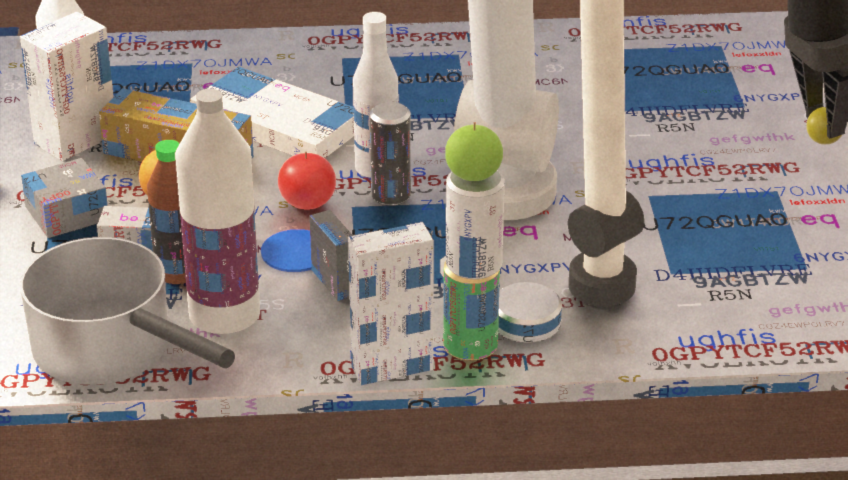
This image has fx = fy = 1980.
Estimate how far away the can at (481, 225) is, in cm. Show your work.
Physical size ≈ 6.4 cm
Edges: (446, 225), (502, 225)
Apparent size = 502 - 446 = 56 px
Depth = focal length · physical size / apparent size = 1980 · 6.4 / 56 = 226.3 cm
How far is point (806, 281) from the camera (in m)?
2.50
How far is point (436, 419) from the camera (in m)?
3.29
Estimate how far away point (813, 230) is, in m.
2.60
